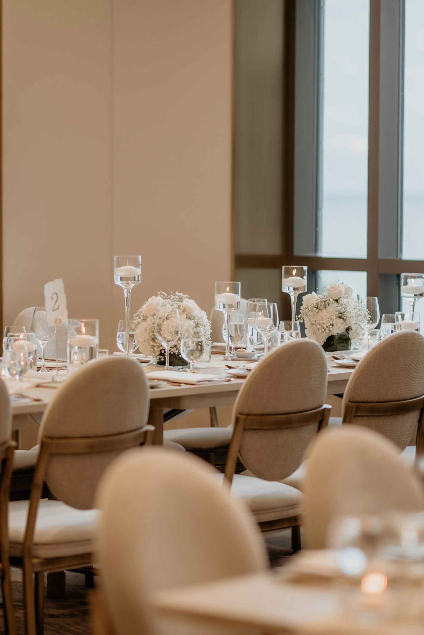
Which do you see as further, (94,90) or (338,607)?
(94,90)

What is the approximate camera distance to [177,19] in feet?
33.1

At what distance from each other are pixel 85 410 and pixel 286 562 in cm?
257

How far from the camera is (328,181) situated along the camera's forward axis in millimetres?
10783

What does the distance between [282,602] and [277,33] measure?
9242mm

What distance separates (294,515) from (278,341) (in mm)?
1425

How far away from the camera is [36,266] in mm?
9190

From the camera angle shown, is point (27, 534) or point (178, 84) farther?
point (178, 84)

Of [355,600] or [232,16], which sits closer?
[355,600]

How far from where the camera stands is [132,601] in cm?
210

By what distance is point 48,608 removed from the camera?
18.4 feet

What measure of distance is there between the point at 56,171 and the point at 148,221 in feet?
2.82

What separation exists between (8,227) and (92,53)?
125 cm

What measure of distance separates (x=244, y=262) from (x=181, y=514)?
8357 mm

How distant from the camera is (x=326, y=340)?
703 centimetres

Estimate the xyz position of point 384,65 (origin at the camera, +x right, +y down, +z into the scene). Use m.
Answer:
(1.07, -1.57, 9.88)

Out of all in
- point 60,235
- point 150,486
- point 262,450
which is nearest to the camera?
point 150,486

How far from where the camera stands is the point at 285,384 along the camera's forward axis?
483 cm

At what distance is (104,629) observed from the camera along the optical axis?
223cm

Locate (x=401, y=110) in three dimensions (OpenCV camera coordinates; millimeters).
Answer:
(1173, -1283, 9855)

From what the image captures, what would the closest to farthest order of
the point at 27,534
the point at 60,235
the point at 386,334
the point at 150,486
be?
1. the point at 150,486
2. the point at 27,534
3. the point at 386,334
4. the point at 60,235

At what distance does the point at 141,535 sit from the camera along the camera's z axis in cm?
215

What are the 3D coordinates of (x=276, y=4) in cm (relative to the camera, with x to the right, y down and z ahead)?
(44, -214, 1086)
